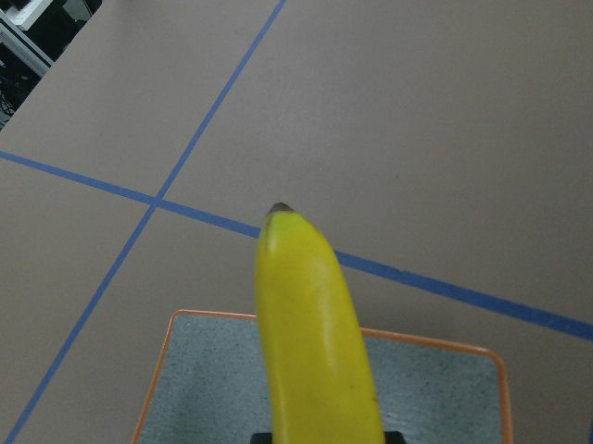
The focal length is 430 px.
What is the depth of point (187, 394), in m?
0.28
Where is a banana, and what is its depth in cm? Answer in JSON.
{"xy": [324, 402], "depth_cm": 13.2}
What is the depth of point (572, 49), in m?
0.35
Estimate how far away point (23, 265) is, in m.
0.49
